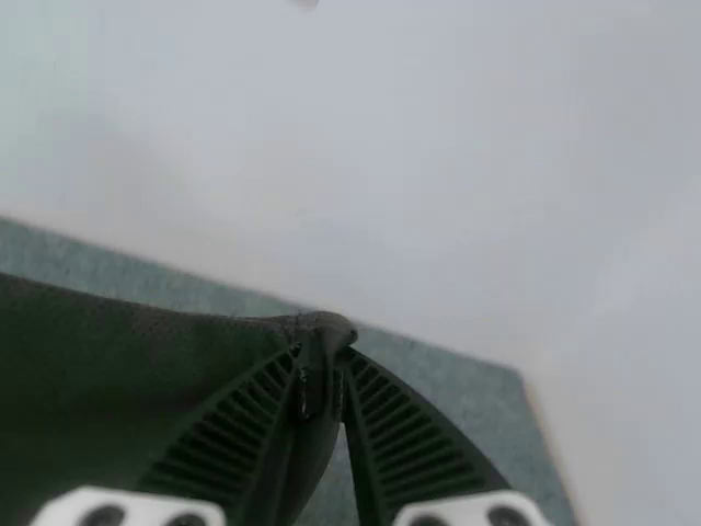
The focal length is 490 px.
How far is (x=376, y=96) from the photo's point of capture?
469 mm

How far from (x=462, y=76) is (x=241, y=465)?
0.44 metres

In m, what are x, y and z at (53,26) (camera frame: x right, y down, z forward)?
(-0.268, -0.206, 0.428)

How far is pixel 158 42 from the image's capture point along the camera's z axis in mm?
436

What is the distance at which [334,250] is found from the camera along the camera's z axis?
0.59 m

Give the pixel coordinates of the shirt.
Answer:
(122,384)

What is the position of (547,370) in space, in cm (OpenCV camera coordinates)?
(26.4, 15.3, 70.5)

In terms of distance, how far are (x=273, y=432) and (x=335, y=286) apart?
533 millimetres

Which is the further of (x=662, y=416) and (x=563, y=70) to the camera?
(x=662, y=416)

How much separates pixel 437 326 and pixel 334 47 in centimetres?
38.4

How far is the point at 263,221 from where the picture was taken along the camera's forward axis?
1.850 feet

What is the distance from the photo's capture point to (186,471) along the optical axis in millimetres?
82

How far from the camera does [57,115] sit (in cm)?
47.3

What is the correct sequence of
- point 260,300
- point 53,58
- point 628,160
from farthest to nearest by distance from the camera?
point 260,300 > point 628,160 > point 53,58

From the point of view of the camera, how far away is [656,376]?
558 millimetres

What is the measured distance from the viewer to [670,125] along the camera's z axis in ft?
1.61

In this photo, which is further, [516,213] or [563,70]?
[516,213]

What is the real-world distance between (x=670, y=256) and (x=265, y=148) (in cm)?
47.6
